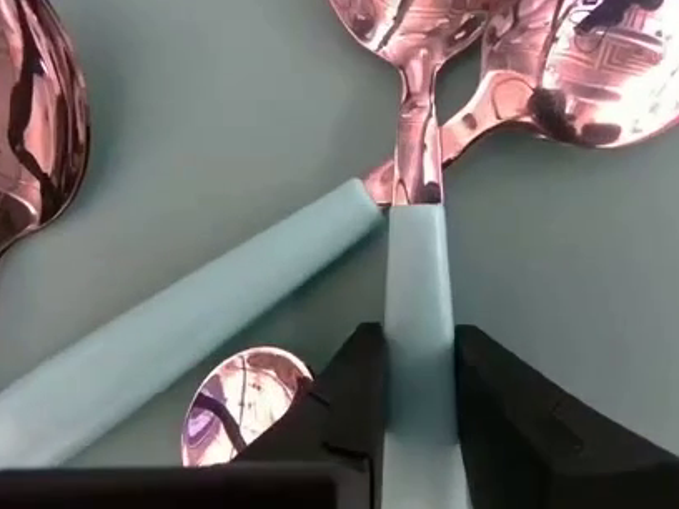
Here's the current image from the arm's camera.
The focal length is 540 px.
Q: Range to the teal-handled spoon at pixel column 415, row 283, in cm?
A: 8.8
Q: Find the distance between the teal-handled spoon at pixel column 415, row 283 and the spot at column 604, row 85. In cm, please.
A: 4.3
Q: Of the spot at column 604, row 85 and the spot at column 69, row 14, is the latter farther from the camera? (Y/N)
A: Y
